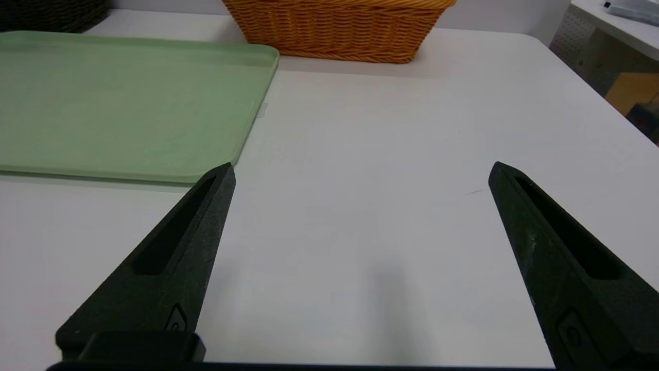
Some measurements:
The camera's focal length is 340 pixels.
In this image, the depth of point (129,132) is roughly 12.2 inches.
As the crow flies, point (378,336) to point (562,159) is 9.8 inches.
Between point (240,212) and point (562,159), the one closer to the camera is point (240,212).
